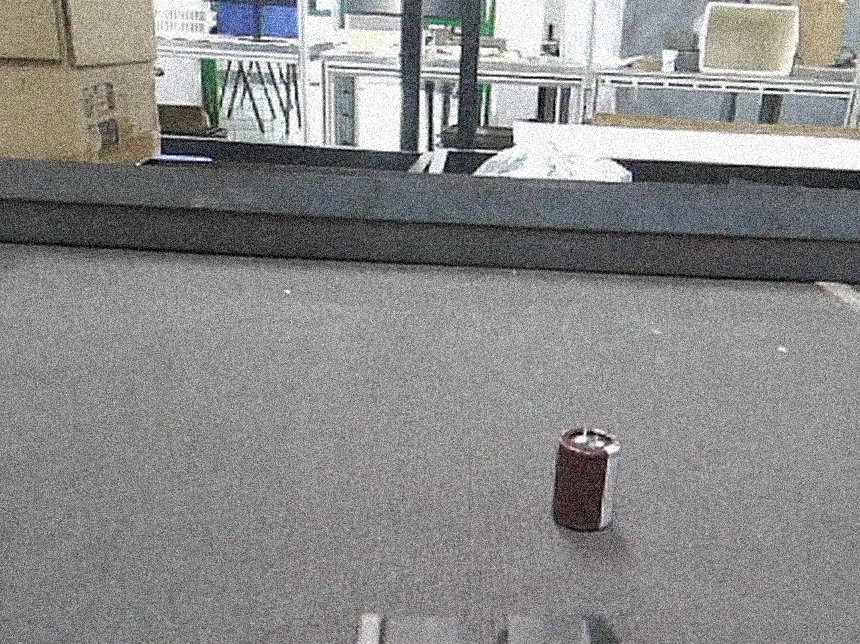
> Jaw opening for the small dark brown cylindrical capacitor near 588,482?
1.1in.
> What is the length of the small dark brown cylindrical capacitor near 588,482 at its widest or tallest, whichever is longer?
2.0in.
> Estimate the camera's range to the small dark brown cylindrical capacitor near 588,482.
17.5in.
